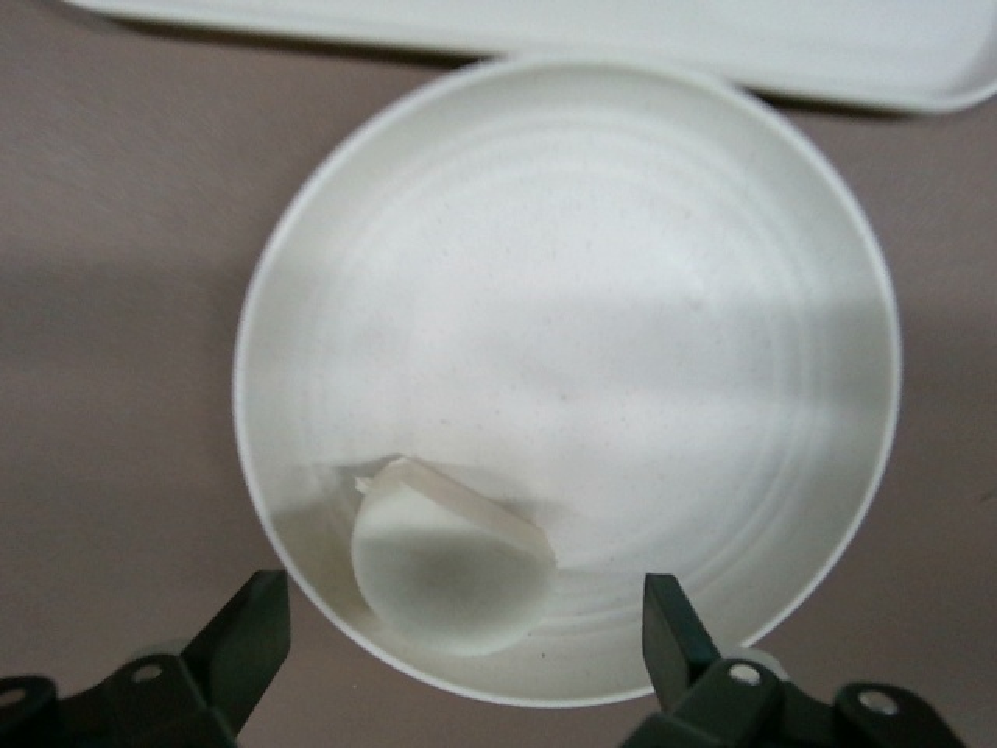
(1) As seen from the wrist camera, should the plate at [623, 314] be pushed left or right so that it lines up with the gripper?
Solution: Left
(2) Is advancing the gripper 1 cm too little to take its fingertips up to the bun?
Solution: Yes
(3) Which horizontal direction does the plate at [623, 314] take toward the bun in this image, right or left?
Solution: Left
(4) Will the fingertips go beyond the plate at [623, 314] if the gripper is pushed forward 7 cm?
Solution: Yes
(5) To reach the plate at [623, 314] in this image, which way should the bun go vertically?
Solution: Up
